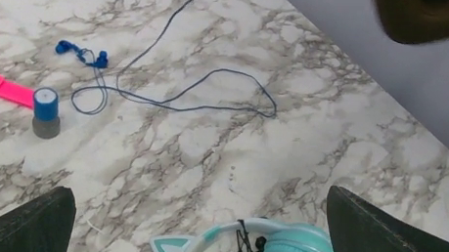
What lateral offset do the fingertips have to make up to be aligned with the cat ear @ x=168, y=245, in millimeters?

48 millimeters to the left

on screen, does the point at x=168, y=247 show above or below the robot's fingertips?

below

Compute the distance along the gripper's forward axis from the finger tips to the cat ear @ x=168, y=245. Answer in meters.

about 0.132 meters

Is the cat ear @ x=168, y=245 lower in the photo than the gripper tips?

yes

